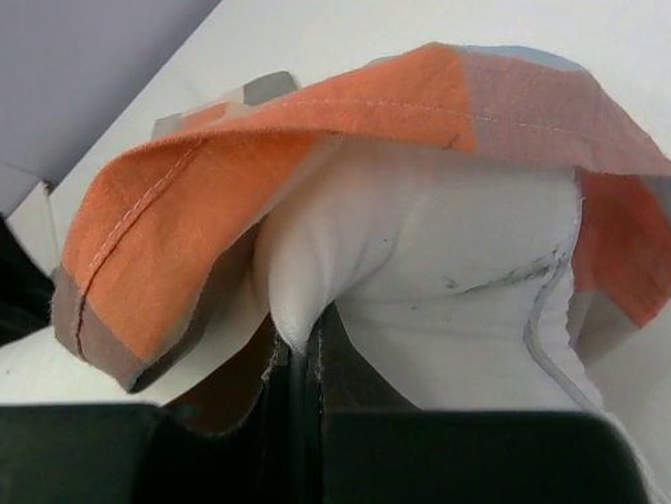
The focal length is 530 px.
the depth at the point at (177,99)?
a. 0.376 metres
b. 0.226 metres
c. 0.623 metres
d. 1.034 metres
c
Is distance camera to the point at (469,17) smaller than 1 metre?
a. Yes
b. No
a
